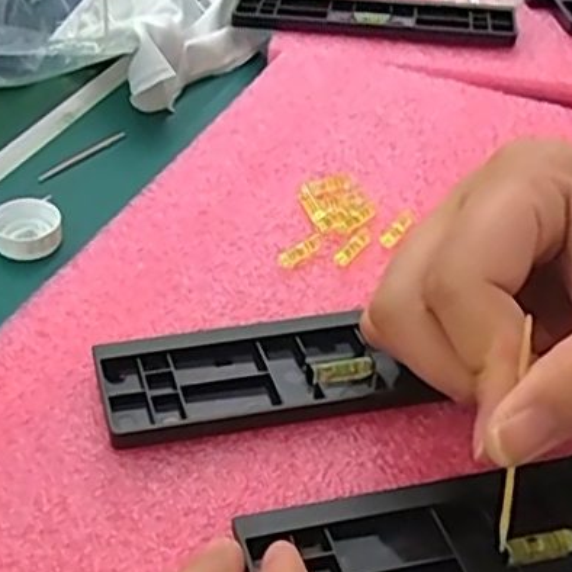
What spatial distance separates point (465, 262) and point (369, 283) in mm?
102

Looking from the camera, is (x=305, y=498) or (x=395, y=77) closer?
(x=305, y=498)

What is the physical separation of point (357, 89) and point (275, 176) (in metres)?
0.098

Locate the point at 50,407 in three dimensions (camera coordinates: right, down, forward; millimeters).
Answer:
(-77, 39, 255)

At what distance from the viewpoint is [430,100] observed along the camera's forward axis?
0.443m

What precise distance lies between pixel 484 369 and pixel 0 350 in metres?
0.158

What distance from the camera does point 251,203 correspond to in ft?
1.175

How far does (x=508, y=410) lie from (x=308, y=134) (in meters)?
0.230

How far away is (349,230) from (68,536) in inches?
7.04

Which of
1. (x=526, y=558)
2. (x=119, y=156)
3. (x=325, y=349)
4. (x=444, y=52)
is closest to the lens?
(x=526, y=558)

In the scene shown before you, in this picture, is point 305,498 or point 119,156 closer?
point 305,498

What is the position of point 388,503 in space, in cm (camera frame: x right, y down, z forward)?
(2.8, 6.1, 23.0)

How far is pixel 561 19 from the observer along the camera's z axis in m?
0.539

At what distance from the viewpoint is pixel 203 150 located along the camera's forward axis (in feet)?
1.275

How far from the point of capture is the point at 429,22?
506 millimetres

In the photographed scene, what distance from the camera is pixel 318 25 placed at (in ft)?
1.649

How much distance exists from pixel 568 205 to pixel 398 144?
0.181 meters

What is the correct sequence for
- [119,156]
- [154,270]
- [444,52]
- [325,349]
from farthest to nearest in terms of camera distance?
[444,52] → [119,156] → [154,270] → [325,349]

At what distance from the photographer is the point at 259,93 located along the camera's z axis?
1.425ft

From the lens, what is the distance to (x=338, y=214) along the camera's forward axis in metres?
0.350

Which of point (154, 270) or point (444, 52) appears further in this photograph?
point (444, 52)

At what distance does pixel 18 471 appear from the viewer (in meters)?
0.233

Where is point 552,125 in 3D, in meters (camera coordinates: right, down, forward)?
(0.127, -0.077, 0.435)
